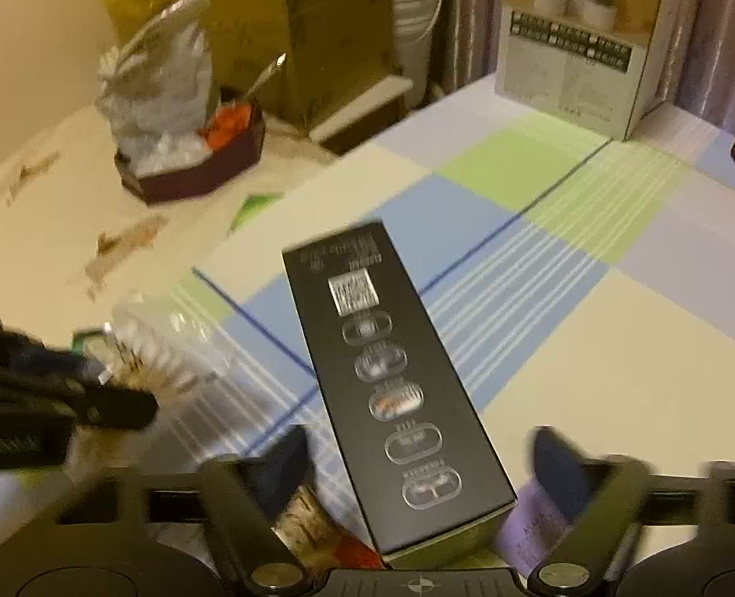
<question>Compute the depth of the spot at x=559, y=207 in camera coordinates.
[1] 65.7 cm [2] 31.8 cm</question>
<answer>2</answer>
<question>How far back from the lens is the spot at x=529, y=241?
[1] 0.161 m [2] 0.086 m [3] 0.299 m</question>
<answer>3</answer>
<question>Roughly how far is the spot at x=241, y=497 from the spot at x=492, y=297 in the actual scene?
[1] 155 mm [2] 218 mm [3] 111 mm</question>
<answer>2</answer>
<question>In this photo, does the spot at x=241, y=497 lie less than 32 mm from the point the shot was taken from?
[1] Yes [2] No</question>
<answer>2</answer>
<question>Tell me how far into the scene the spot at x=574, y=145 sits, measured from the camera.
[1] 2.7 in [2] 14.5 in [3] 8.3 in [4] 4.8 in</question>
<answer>2</answer>
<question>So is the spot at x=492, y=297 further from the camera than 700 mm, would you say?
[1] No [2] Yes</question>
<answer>1</answer>
